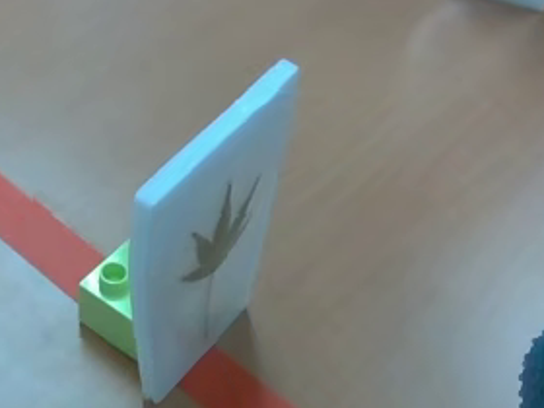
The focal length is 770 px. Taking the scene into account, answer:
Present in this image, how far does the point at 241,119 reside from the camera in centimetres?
16.6

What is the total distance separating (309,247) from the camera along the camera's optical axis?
0.881ft

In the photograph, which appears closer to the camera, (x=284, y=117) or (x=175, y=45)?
(x=284, y=117)

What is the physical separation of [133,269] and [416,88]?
0.212m

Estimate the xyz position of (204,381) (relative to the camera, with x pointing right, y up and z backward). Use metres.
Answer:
(-0.020, -0.053, -0.223)

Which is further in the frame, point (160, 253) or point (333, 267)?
point (333, 267)

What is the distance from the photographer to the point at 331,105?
1.060 ft

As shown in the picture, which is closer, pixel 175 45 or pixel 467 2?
pixel 175 45

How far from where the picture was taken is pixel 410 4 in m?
0.386

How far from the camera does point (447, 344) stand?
25.4cm

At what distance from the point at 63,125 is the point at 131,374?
0.107 metres

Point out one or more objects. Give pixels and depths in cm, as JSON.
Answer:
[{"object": "small green brick", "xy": [109, 296], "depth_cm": 21.5}]

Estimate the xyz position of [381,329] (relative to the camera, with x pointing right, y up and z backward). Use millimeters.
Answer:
(35, -41, -252)

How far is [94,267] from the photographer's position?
0.242 metres

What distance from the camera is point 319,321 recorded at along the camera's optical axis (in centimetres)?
24.8

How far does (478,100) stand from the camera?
0.347 m

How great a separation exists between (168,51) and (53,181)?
0.088 meters
